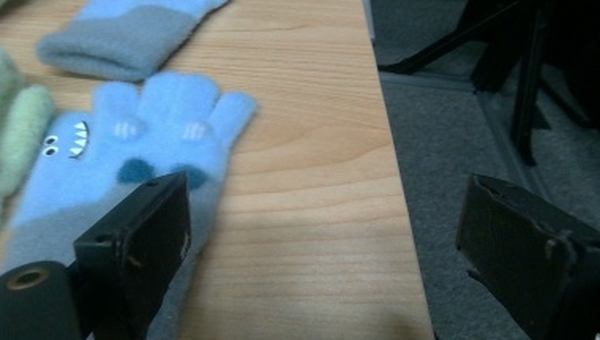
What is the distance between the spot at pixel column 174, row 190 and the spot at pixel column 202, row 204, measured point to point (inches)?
1.5 inches
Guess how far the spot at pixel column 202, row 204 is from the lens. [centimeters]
12.3 centimeters
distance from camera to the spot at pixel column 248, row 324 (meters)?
0.109 meters
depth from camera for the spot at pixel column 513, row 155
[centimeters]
105.1 centimeters
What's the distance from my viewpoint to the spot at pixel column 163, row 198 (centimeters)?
7.9 centimeters
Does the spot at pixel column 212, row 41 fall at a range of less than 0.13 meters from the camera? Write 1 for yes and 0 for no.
0
